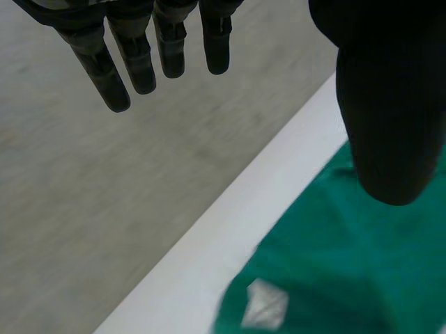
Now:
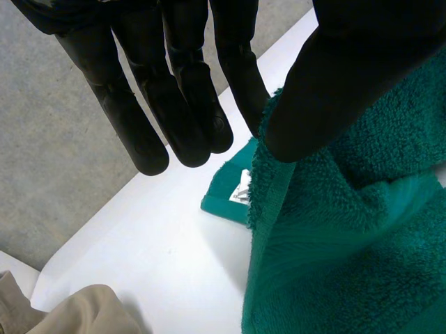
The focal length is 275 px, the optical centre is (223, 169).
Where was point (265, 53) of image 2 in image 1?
[274, 138]
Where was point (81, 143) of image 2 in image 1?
[96, 238]
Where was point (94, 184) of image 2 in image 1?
[107, 282]
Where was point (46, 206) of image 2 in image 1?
[52, 313]
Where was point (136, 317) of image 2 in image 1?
out of view
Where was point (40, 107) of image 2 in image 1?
[58, 204]
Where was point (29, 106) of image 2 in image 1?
[48, 204]
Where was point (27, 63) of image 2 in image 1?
[51, 164]
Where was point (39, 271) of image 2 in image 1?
out of view
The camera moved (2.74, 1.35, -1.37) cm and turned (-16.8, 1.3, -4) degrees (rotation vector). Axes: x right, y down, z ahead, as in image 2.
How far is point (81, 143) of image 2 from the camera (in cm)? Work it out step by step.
Same point in image 1: (96, 238)
Lens distortion: small
Corrected for the turn = (96, 238) rotated by (16.8, -1.3, 4) degrees = (90, 147)
Disparity in x = 90 − 81 = 9 px, too small to triangulate
Estimated depth ≈ 61.2 cm
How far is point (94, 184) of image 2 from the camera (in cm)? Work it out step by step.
Same point in image 1: (107, 282)
Lens distortion: small
Corrected for the turn = (107, 282) rotated by (16.8, -1.3, 4) degrees = (103, 188)
Disparity in x = 103 − 94 = 9 px, too small to triangulate
Estimated depth ≈ 64.5 cm
